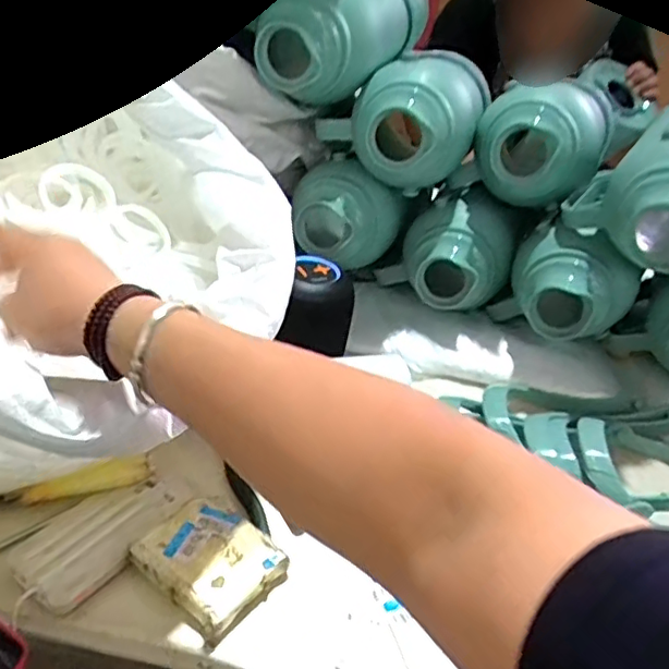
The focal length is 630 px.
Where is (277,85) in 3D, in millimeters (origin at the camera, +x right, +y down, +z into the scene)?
(-63, -275, 700)

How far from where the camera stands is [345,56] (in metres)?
0.71

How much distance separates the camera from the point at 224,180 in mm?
562

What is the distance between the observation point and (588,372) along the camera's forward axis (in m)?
0.84

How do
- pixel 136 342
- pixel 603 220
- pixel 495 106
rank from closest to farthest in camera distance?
1. pixel 136 342
2. pixel 603 220
3. pixel 495 106

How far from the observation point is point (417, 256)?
2.661 feet

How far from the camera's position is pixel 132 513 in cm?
51.7

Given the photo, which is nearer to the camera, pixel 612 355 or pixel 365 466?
pixel 365 466

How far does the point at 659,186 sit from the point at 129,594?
2.211 feet

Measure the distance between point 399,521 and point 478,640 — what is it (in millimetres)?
54

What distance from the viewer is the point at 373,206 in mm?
821

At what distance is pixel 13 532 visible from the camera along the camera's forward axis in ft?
1.72

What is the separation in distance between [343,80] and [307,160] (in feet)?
0.53

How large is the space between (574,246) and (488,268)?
10.9 centimetres

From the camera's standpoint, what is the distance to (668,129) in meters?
0.68

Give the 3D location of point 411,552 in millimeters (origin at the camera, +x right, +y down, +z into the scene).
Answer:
(33, 93, 270)

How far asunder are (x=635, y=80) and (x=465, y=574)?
1.30m

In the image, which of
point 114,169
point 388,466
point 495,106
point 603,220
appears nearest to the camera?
point 388,466

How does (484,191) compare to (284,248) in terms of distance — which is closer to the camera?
(284,248)

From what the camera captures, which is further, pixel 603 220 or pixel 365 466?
pixel 603 220

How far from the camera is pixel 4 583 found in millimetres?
474

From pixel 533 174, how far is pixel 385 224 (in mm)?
196

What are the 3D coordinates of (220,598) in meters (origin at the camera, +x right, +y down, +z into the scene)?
(-0.085, 0.197, 0.472)
